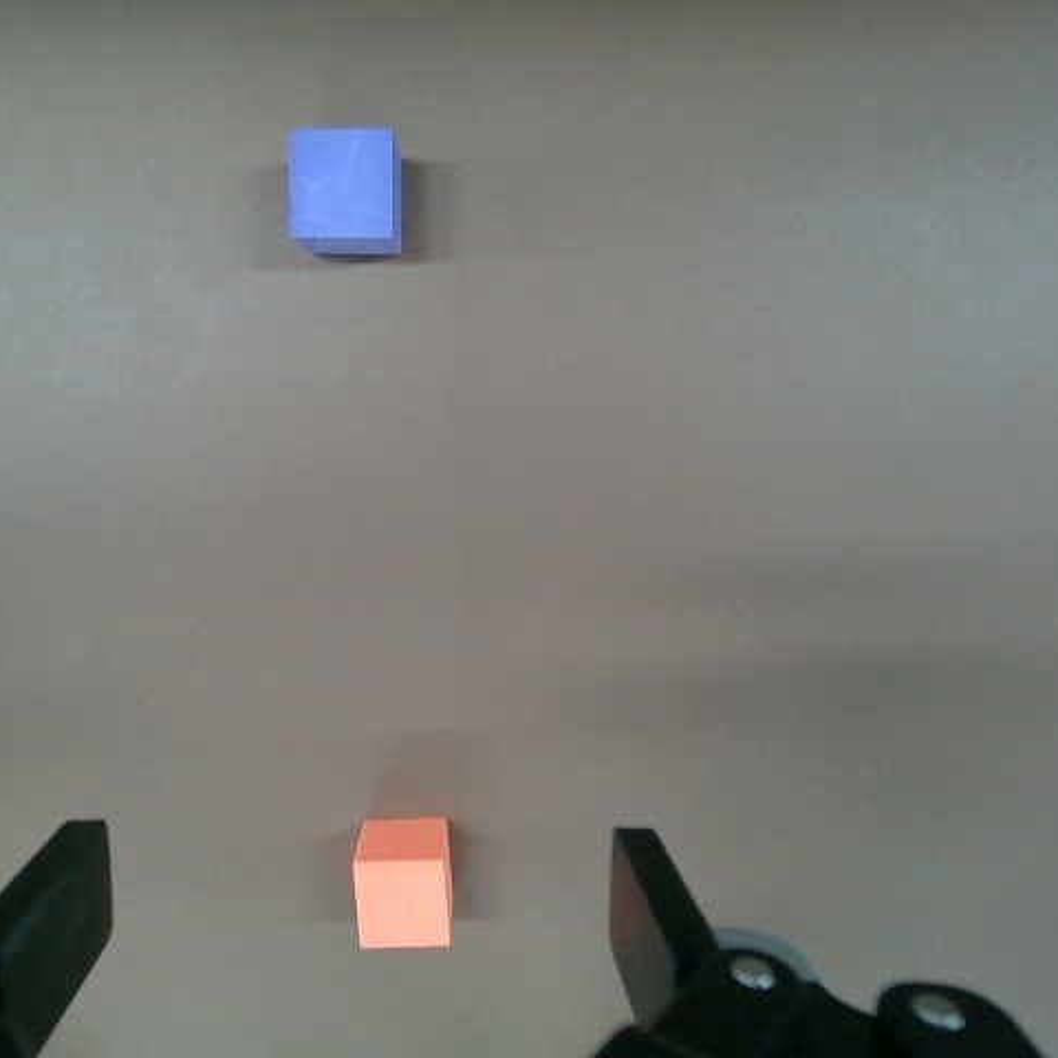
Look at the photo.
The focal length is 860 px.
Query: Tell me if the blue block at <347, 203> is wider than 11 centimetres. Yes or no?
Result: No.
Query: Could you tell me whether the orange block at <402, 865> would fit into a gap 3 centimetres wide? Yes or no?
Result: No.
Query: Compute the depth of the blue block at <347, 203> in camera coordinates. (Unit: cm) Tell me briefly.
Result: 48.8 centimetres from the camera.
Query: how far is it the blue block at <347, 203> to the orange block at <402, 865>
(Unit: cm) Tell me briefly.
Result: Close to 41.5 centimetres.
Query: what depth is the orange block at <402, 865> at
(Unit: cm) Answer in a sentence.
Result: That's 56.1 centimetres.
